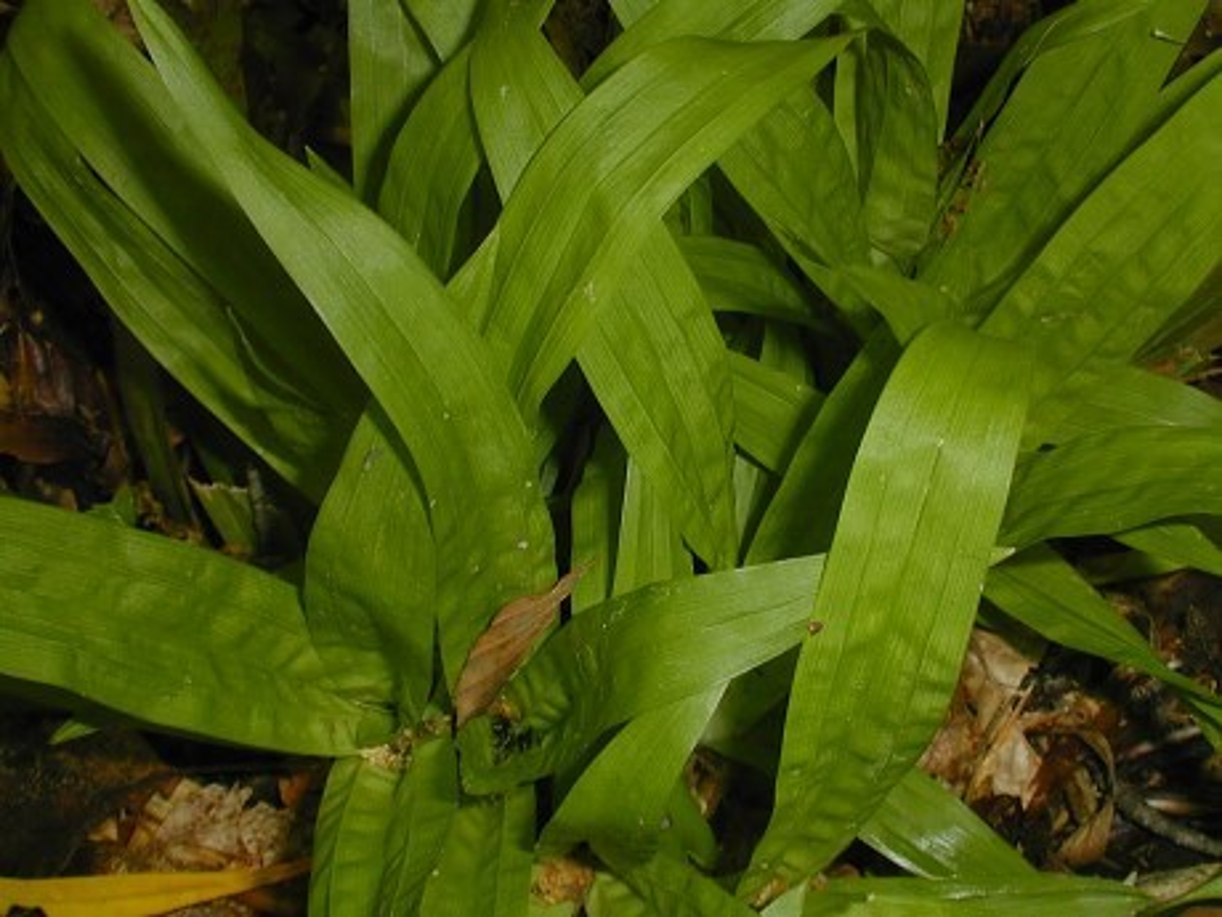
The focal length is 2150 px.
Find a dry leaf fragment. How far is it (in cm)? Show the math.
Position in the image: (508, 644)
Opposite edges: (455, 713), (583, 564)
Span in pixels = √((583 − 455)² + (713 − 564)²) = 196 px
Actual span ≈ 3.5 cm
Distance = focal length × actual span ÷ span in pixels = 2150 × 3.5 ÷ 196 = 38.4 cm
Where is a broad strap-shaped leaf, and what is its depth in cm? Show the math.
Position in the image: (896, 596)
Opposite edges: (769, 899), (981, 336)
Span in pixels = √((981 − 769)² + (899 − 336)²) = 602 px
Actual span ≈ 10.1 cm
Distance = focal length × actual span ÷ span in pixels = 2150 × 10.1 ÷ 602 = 36.1 cm
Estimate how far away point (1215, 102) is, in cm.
39.6
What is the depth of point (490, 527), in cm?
38.2
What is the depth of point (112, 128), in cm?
41.1
